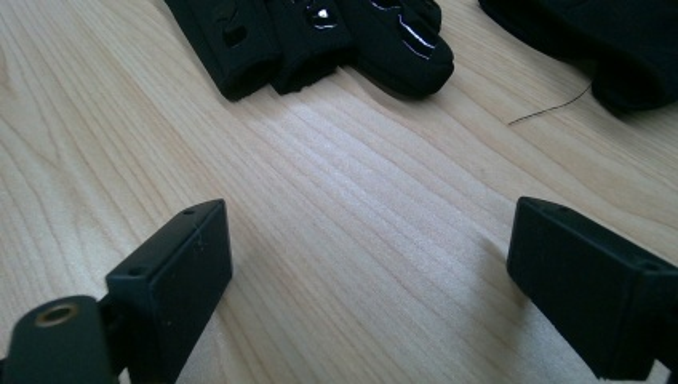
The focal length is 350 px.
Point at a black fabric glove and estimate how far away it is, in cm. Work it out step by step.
Position in the image: (405, 58)
Endpoints: (357, 48), (450, 48)
Apparent size = 450 - 357 = 93 px
Physical size: about 3.4 cm
Depth = focal length * physical size / apparent size = 350 * 3.4 / 93 = 12.8 cm
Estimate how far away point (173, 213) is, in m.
0.110
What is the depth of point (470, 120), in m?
0.128
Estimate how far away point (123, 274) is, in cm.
5.5
